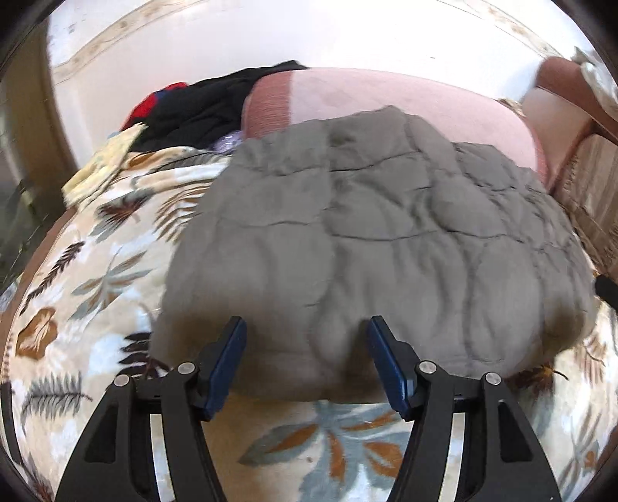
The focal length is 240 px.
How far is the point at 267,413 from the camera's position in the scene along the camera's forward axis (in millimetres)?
168

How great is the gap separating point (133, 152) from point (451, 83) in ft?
3.021

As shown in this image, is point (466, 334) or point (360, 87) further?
point (360, 87)

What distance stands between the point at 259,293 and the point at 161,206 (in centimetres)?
32.8

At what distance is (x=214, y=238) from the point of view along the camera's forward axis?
175 millimetres

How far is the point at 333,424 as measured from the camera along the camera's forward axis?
0.161 meters

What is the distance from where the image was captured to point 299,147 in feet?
0.799

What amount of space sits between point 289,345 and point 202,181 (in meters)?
0.375

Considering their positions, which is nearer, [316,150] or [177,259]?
[177,259]

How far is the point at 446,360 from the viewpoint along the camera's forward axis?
11.3cm

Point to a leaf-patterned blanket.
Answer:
[89,277]

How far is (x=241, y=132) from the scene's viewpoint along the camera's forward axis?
1.475ft

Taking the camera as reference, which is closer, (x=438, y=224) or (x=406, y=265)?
(x=406, y=265)

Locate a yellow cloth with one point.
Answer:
(101, 166)

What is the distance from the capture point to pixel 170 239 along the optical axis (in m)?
0.309

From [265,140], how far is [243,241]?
0.170 m

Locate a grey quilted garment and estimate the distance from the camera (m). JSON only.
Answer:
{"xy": [386, 232], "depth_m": 0.165}

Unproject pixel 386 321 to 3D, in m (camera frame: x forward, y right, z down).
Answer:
(0.126, 0.045, 0.035)

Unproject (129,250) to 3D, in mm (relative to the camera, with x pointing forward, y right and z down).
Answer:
(296, -279, -14)

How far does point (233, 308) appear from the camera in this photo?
137mm

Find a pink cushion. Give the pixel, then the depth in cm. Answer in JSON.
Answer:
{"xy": [386, 92], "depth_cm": 36.1}
